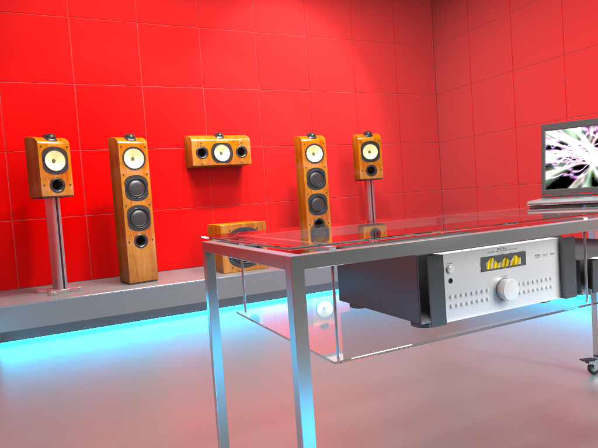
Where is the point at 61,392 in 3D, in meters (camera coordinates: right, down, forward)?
(-1.03, 0.73, 2.25)

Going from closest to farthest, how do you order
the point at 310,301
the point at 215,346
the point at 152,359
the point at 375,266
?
the point at 375,266 → the point at 215,346 → the point at 310,301 → the point at 152,359

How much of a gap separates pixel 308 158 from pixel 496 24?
2163mm

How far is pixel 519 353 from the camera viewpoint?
7.67 ft

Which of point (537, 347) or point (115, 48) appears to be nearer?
point (537, 347)

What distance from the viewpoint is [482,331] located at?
2.73 metres

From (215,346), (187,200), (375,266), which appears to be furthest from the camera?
(187,200)

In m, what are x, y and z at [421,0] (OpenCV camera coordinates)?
(1.26, -2.30, 5.33)

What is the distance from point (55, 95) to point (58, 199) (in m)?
0.94

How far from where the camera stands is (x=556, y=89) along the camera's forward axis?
4.17m

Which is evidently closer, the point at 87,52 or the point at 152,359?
the point at 152,359

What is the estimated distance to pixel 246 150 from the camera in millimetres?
4283

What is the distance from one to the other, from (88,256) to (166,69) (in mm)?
1626

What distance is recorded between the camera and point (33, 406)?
210 centimetres

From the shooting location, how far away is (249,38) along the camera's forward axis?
4.53 meters

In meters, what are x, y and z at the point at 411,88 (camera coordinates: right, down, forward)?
(1.15, -1.38, 5.29)

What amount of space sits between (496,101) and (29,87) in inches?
153

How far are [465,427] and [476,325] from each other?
746 mm

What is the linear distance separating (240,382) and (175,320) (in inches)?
55.9

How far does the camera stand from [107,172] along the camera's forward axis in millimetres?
4037

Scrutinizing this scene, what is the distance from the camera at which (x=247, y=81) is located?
4.53 metres

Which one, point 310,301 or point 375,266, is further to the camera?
point 310,301

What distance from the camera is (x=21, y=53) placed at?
3768 mm
